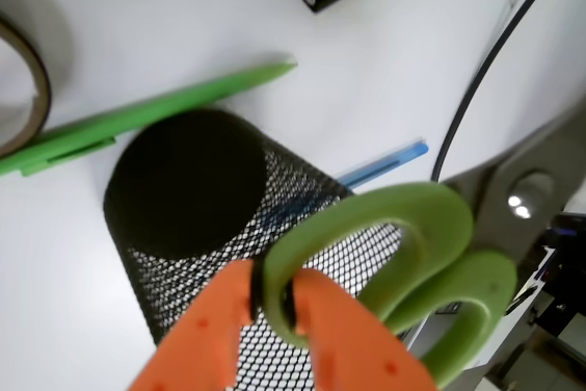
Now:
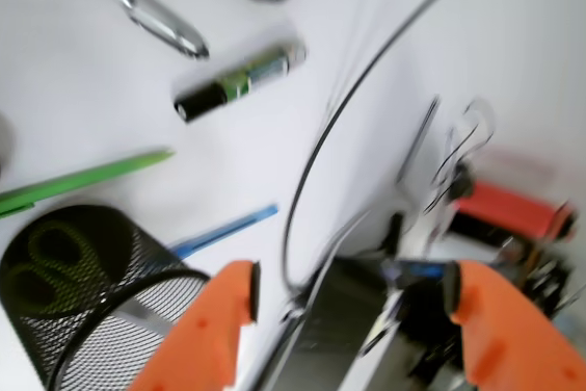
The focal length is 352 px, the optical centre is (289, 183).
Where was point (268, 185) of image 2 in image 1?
[416, 116]
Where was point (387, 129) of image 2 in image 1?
[582, 33]
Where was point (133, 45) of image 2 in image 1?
out of view
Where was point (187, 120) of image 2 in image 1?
[316, 7]
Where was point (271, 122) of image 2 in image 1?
[432, 16]
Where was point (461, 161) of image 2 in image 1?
out of view
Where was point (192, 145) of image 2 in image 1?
[321, 53]
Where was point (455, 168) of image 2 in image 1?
out of view
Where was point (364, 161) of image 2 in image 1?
[544, 82]
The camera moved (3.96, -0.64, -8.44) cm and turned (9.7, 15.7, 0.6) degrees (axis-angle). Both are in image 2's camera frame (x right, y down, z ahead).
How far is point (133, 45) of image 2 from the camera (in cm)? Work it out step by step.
In image 1: out of view, so can't triangulate
Depth by eye ≈ 22.1 cm
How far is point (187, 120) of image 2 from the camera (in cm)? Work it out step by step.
In image 1: (316, 7)
Lens distortion: small
Without the rotation = (316, 7) rotated by (-9.7, -15.7, -0.6) degrees = (218, 75)
Shift in y = 75 - 120 = -45 px
Pixels from centre = 75 - 183 = -108 px
Depth = (focal length × move down - pixels from centre × move ahead) / shift = (352 × (-0.64) - (-108) × (-8.44)) / (-45) = (-225.28 - 911.52) / (-45) = -1136.8 / (-45) = 25.3 cm
